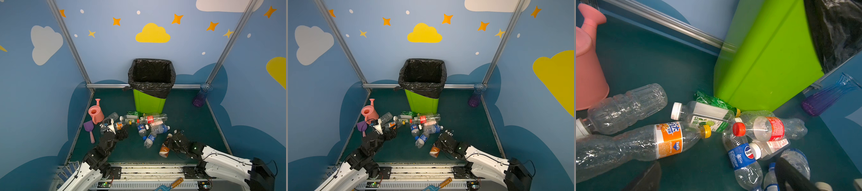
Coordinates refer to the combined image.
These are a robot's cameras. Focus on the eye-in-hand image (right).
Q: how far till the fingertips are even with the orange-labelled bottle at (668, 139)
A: 9.3 centimetres.
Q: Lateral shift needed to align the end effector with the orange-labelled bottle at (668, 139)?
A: 8.3 centimetres to the left.
